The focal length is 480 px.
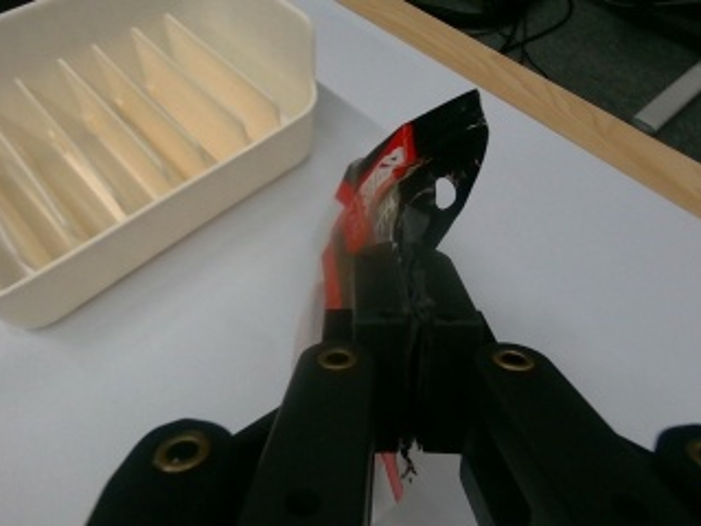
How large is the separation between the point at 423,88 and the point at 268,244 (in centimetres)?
19.1

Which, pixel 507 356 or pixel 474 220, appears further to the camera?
pixel 474 220

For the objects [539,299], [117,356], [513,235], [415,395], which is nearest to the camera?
[415,395]

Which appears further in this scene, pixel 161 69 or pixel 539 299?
pixel 161 69

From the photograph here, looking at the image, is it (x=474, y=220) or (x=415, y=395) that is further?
(x=474, y=220)

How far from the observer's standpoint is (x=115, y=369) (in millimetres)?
254

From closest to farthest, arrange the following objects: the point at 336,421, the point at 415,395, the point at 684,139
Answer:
1. the point at 336,421
2. the point at 415,395
3. the point at 684,139

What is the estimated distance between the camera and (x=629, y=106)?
1.335m

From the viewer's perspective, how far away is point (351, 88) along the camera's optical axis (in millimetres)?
383

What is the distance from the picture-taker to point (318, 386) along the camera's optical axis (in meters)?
0.068

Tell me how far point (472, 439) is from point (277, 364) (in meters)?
0.191

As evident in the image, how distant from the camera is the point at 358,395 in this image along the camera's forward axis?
6.6 cm

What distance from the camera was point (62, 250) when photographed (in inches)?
11.39

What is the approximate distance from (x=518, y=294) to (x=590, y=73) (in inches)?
55.68

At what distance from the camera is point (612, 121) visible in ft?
1.304

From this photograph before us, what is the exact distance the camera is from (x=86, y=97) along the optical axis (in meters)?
0.309

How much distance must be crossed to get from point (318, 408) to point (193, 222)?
245 millimetres

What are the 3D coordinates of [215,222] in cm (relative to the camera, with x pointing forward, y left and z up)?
(30.7, 8.7, 2.6)

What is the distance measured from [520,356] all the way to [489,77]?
406 mm

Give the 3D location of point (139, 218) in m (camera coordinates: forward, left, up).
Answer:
(0.247, 0.110, 0.023)

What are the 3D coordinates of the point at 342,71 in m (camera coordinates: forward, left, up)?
(0.394, 0.006, 0.159)

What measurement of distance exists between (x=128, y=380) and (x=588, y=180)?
0.322 metres

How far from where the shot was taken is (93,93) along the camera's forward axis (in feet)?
0.959
